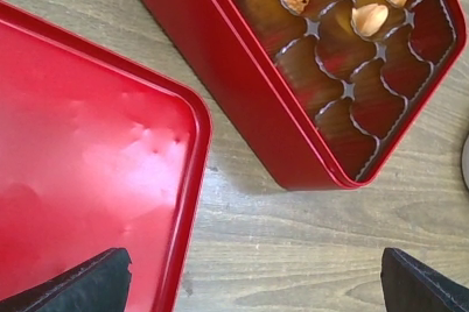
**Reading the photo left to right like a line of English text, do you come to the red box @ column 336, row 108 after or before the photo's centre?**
after

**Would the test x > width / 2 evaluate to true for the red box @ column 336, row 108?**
yes

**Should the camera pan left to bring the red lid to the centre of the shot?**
yes

